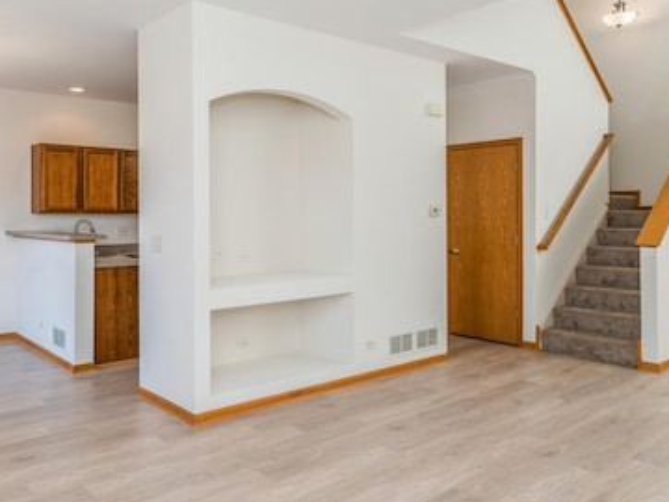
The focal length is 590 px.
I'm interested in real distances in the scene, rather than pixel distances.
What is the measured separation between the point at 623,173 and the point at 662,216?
2807 mm

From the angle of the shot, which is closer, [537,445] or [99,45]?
[537,445]

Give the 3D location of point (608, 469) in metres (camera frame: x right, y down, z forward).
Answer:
(1.48, 1.19, 3.59)

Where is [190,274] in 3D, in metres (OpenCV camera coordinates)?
(-1.00, 0.16, 3.98)

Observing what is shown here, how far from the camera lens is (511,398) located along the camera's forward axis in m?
4.78

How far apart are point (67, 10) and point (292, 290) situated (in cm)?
265

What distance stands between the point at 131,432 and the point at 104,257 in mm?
2447

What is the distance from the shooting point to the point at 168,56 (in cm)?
404

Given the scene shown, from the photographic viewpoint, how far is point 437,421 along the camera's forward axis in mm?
4258

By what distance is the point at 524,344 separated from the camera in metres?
6.45

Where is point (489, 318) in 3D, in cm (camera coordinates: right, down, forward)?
(163, 72, 675)

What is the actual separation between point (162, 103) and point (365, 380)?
2837 mm

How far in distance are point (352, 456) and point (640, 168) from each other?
644cm

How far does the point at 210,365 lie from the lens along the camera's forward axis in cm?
449

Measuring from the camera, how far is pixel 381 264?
532 centimetres

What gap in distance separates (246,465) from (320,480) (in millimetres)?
444

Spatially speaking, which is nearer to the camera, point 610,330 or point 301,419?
point 301,419

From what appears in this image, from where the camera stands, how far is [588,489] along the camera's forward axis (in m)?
3.32

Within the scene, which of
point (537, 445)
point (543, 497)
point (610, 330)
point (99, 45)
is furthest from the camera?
point (610, 330)

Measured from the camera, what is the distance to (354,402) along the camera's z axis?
4595 millimetres

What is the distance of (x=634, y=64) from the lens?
323 inches

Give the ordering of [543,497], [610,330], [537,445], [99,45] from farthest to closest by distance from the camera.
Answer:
[610,330] > [99,45] > [537,445] > [543,497]

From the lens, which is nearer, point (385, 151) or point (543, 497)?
point (543, 497)
